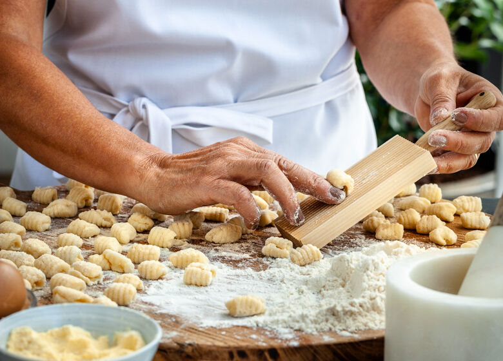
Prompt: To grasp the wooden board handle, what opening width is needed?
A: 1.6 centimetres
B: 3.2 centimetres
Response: A: 1.6 centimetres

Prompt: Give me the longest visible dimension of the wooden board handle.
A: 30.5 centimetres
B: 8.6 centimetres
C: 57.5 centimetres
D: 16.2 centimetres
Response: B: 8.6 centimetres

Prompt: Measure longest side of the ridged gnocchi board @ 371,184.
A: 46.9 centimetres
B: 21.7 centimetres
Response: B: 21.7 centimetres

